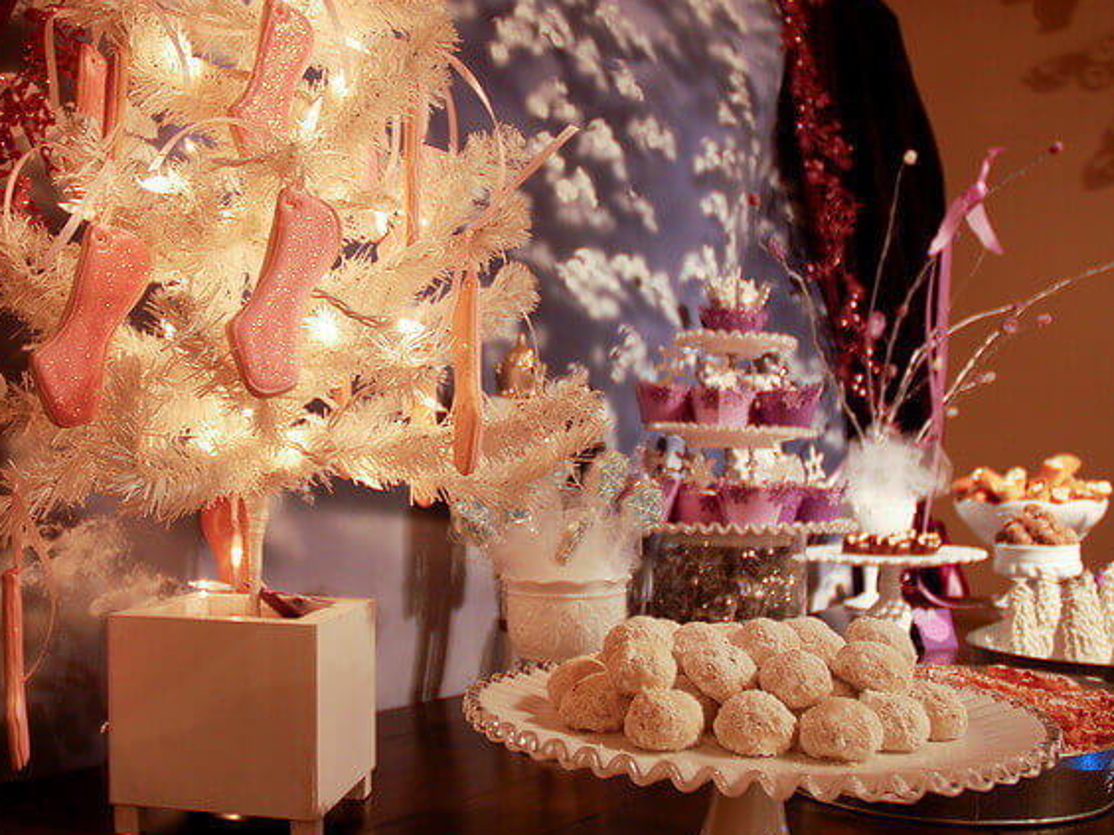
The range from the camera to the white wooden tree stand box at pixel column 239, row 709 is 26.3 inches.
As far as I can tell, the silver tray at pixel column 1055, row 784 is 29.0 inches from the camera.
The distance from the camera to the pile of powdered cookie at pixel column 759, row 687 comes out to 24.5 inches.
The surface at column 176, row 636 appears at a camera distance of 26.6 inches.
When the surface at column 372, row 8 and the tiered cupcake stand at pixel column 741, row 443 are compared by camera distance, the farther is the tiered cupcake stand at pixel column 741, row 443.
Comparing how far the surface at column 569, row 579 and the surface at column 253, row 715 are from the camera, the nearer is the surface at column 253, row 715.
The distance separating the tiered cupcake stand at pixel column 741, row 443 and the white wooden tree stand box at pixel column 239, row 709 is roughly 23.7 inches.
